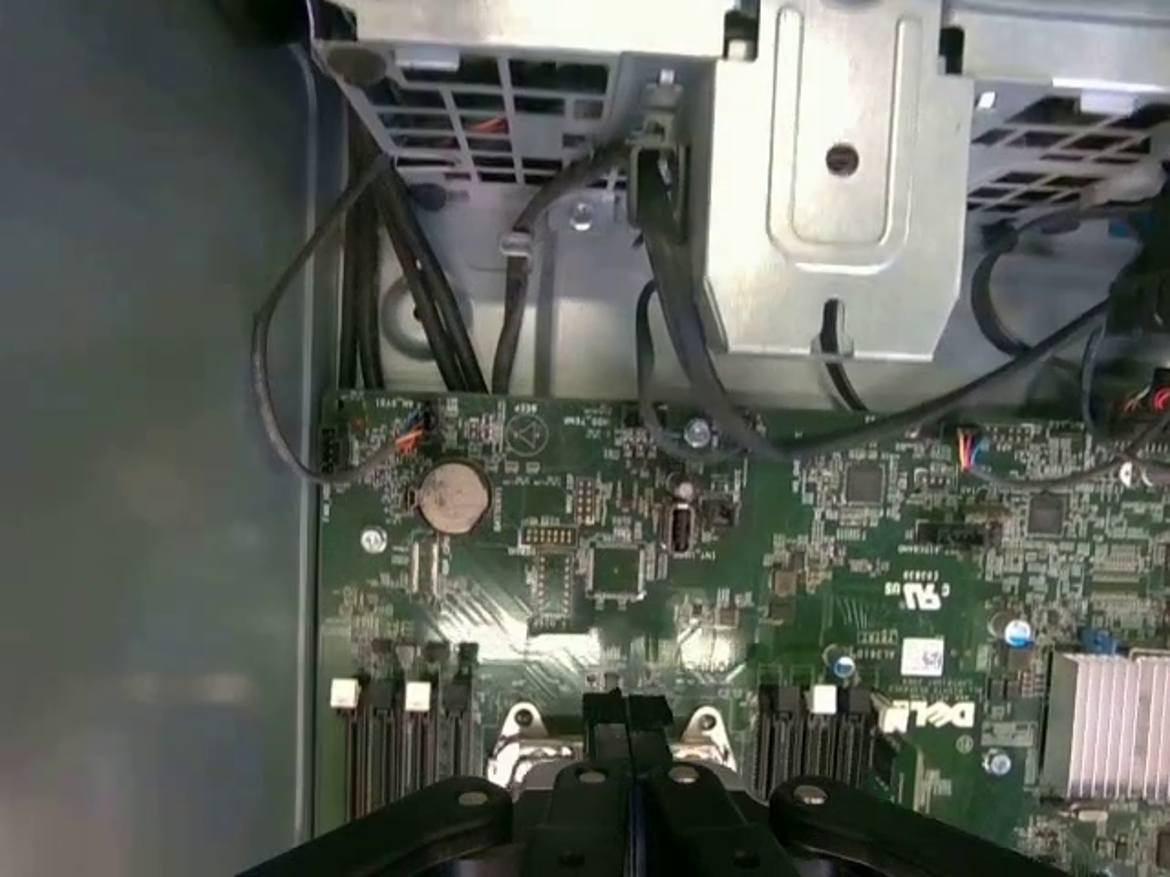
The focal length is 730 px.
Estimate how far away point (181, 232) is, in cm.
13.6
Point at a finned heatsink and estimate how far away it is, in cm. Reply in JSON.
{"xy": [1106, 724], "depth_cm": 21.9}
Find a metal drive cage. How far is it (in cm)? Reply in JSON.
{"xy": [841, 183], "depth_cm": 13.3}
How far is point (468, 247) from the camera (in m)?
0.23
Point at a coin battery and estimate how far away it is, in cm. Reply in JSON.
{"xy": [452, 488], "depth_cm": 21.1}
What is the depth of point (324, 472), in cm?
20.6
